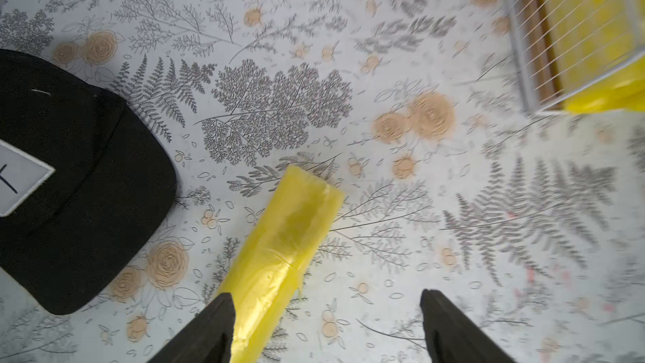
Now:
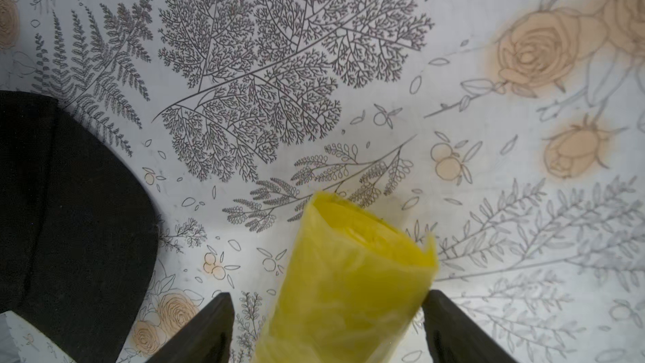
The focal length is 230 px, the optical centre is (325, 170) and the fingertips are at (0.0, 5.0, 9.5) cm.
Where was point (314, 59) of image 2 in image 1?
[299, 111]
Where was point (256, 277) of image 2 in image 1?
[239, 227]
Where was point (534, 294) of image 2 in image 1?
[390, 234]
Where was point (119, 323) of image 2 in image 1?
[122, 248]
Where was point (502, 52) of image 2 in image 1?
[377, 124]
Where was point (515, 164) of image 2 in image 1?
[382, 171]
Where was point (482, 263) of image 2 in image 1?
[368, 218]
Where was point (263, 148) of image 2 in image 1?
[263, 149]
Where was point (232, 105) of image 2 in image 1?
[249, 124]
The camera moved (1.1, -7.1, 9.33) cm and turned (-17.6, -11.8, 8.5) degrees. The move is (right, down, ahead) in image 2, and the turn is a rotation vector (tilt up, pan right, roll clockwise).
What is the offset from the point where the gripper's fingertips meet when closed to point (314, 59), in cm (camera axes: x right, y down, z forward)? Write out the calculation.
In image 1: (299, 111)
Lens distortion: small
Corrected for the turn = (299, 111) rotated by (17.6, 11.8, -8.5) degrees = (331, 29)
Parallax in y = 29 - 59 = -30 px
Pixels from centre = 29 - 170 = -141 px
Depth = (focal length * move down - pixels from centre * move ahead) / parallax = (230 * (-7.1) - (-141) * 9.33) / (-30) = (-1633 - (-1315.53)) / (-30) = -317.47 / (-30) = 10.6 cm
Right of the camera ~ -0.5 cm
Down from the camera ~ -4.8 cm
From the fingertips = (right, down, depth) - fingertips = (-0.5, -4.8, 10.6) - (0.0, 5.0, 9.5) = (-0.5, -9.8, 1.1) cm
Between the fingers? no
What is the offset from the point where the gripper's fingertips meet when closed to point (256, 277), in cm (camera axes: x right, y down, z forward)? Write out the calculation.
In image 1: (239, 227)
Lens distortion: small
Corrected for the turn = (239, 227) rotated by (17.6, 11.8, -8.5) degrees = (295, 162)
Parallax in y = 162 - 277 = -115 px
Pixels from centre = 162 - 170 = -8 px
Depth = (focal length * move down - pixels from centre * move ahead) / parallax = (230 * (-7.1) - (-8) * 9.33) / (-115) = (-1633 - (-74.64)) / (-115) = -1558.36 / (-115) = 13.6 cm
Right of the camera ~ -4.1 cm
Down from the camera ~ 5.9 cm
From the fingertips = (right, down, depth) - fingertips = (-4.1, 5.9, 13.6) - (0.0, 5.0, 9.5) = (-4.1, 0.9, 4.1) cm
Between the fingers? no
